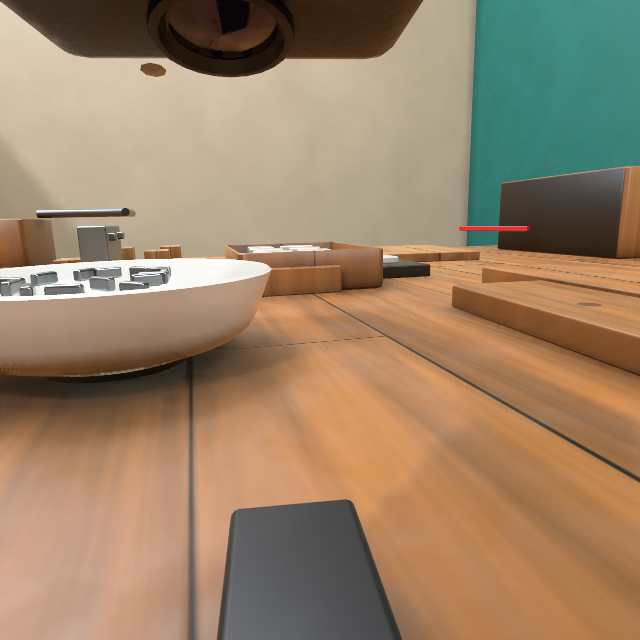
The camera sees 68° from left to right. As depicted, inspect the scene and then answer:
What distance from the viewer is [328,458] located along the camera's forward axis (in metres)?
0.172

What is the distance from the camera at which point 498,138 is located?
2039 millimetres

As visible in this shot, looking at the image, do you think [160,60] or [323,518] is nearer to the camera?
[323,518]

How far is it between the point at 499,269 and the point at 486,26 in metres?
2.020

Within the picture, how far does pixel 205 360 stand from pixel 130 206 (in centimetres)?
182.2

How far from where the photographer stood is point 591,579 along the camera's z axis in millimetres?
112

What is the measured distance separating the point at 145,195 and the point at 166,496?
196.8 cm

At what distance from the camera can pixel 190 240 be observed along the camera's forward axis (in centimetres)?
199.7

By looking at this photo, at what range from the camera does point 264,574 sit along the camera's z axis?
8.4 cm

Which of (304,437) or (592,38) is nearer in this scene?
(304,437)

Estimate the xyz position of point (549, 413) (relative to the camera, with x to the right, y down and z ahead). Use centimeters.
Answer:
(10.0, 4.1, 20.6)

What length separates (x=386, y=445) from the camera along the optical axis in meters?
0.180

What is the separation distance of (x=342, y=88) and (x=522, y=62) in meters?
0.722

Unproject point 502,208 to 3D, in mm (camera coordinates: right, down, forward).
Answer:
(470, -287, 1219)

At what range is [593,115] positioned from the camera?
1560 millimetres

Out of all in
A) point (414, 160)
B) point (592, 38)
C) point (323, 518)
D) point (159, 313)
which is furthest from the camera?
point (414, 160)

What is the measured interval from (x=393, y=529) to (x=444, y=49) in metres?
2.421

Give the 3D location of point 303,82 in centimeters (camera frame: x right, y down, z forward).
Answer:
(-6.9, -99.9, 199.2)

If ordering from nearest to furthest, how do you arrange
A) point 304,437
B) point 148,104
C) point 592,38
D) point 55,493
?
point 55,493, point 304,437, point 592,38, point 148,104

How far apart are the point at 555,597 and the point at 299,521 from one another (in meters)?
0.061

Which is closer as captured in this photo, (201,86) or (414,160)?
(201,86)

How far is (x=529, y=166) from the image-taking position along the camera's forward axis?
6.128ft

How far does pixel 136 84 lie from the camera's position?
183.4 centimetres
